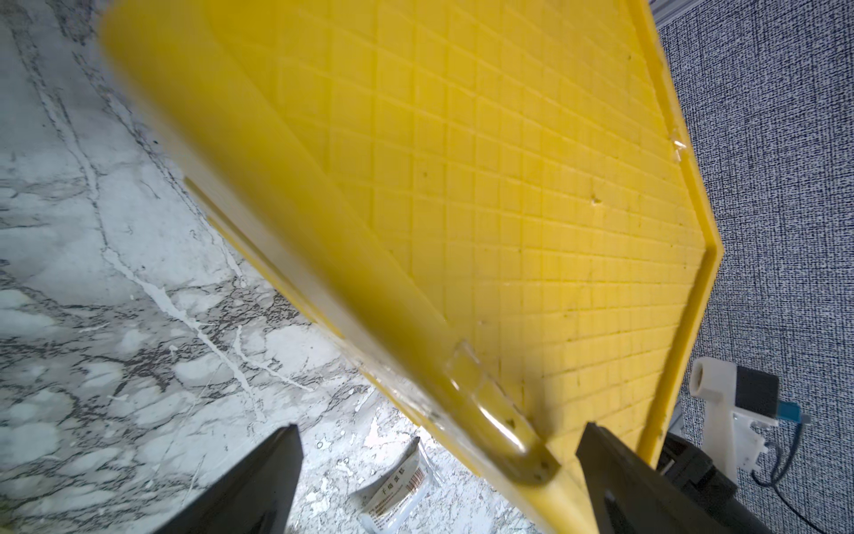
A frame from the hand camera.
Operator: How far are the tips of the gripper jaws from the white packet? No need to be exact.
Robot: Around 0.24 m.
